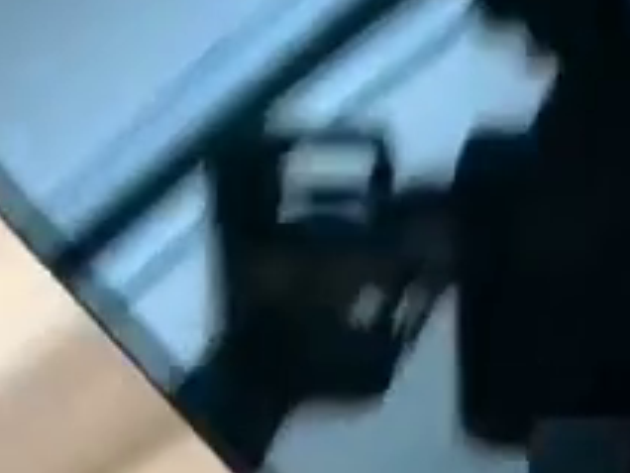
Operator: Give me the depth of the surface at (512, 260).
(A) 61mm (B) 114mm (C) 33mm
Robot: (B)
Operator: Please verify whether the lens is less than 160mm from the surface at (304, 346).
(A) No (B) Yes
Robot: (B)
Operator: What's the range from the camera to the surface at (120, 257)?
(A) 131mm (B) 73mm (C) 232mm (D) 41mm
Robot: (A)
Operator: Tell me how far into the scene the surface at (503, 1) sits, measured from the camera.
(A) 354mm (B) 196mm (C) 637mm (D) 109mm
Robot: (D)
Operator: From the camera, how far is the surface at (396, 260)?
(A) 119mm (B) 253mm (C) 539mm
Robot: (A)
